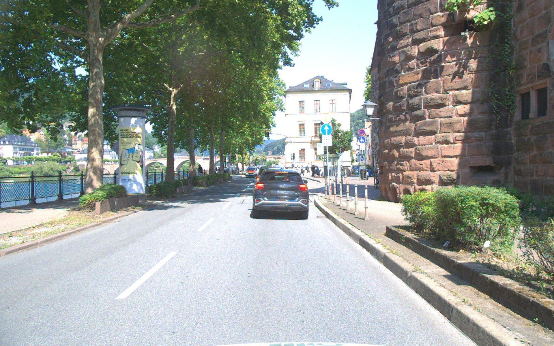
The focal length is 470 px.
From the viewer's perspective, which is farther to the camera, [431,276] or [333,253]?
[333,253]

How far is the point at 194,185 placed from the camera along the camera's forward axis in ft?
128

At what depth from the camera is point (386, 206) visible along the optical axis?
1576 centimetres

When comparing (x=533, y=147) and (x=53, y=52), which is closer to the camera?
(x=533, y=147)

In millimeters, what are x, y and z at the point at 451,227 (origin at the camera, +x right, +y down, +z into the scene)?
(2533, 818, 6961)

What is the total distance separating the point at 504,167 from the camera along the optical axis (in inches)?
593

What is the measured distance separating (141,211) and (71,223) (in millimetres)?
4432

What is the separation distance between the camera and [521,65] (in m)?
14.4

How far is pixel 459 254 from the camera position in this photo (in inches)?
250

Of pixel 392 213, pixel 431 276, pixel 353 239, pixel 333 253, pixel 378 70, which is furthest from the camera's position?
pixel 378 70

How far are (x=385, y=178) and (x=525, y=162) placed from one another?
5218mm

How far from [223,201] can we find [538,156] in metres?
13.0

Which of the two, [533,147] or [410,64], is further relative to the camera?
[410,64]

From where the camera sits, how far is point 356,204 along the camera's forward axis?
55.8ft

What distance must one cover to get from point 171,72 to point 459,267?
1060 inches

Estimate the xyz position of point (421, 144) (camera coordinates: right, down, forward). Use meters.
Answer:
(4.92, -0.85, 16.37)

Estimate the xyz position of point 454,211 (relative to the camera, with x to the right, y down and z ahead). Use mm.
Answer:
(2529, 570, 6798)

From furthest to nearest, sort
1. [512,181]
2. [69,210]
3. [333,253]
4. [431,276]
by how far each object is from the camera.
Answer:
1. [69,210]
2. [512,181]
3. [333,253]
4. [431,276]

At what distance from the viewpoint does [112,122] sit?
102 ft

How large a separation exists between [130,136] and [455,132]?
1411cm

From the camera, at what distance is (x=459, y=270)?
6.00 metres

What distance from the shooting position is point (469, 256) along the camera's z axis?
242 inches

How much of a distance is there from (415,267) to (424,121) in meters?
10.6
